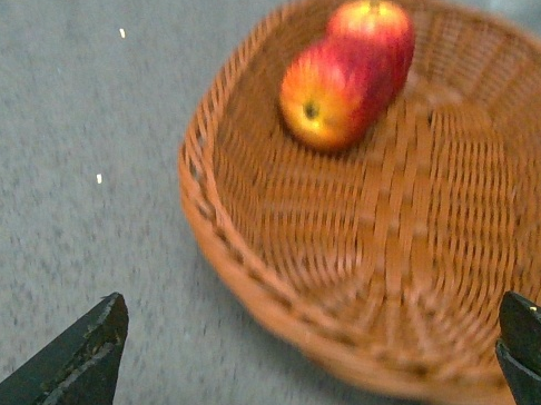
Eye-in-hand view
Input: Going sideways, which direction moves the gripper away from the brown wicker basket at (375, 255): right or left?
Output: left
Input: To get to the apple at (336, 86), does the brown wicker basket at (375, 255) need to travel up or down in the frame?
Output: up
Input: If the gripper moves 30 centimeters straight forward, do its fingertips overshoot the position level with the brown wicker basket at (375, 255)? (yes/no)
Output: yes
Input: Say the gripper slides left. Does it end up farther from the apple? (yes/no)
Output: yes
